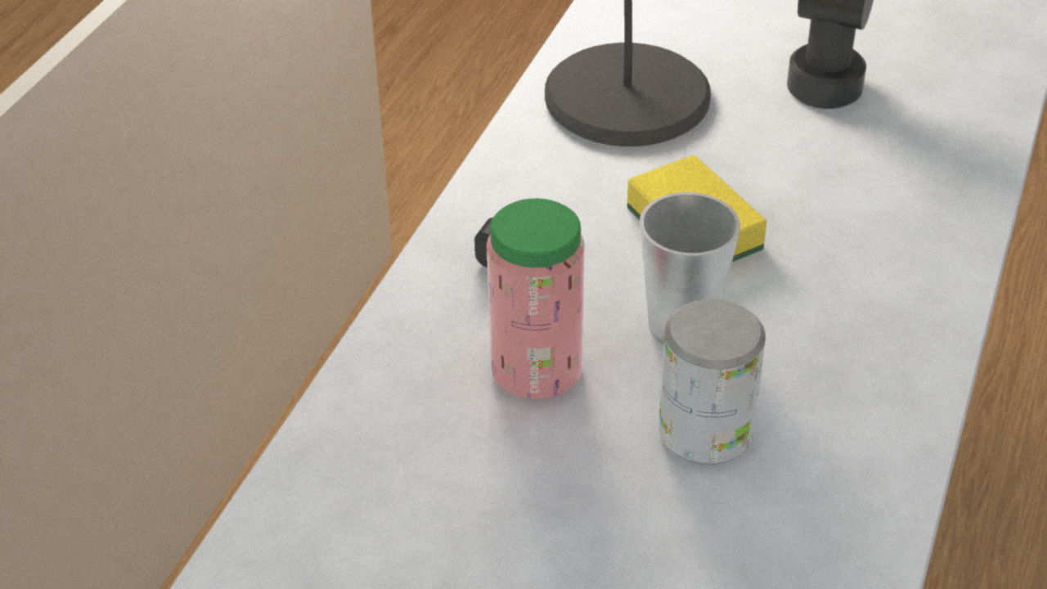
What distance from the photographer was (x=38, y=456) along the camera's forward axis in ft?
5.17

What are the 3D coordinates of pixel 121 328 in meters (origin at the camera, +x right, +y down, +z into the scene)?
(-0.423, 0.036, 1.668)

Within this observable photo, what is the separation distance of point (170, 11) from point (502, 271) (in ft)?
2.01

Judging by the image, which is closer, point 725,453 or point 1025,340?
point 725,453

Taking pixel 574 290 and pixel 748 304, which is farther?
pixel 748 304

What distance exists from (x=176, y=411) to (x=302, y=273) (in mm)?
309

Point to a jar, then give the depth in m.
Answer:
(536,298), 1.186 m

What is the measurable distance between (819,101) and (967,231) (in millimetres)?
217

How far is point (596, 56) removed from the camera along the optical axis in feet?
5.25

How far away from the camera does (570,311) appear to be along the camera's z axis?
1.21 meters

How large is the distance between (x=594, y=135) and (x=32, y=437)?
2.048ft

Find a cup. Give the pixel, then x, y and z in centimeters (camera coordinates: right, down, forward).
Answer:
[680,270], at (12.3, -1.9, 123.7)

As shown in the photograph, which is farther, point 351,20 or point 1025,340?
point 1025,340

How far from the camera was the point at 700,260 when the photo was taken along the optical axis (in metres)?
1.23

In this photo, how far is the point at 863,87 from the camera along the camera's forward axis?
1.57 m

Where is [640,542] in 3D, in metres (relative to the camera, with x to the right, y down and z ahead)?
(0.086, 0.181, 1.155)

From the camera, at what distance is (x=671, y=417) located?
1.20 m

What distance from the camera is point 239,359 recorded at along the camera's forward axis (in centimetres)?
195.1

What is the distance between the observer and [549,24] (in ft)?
9.24
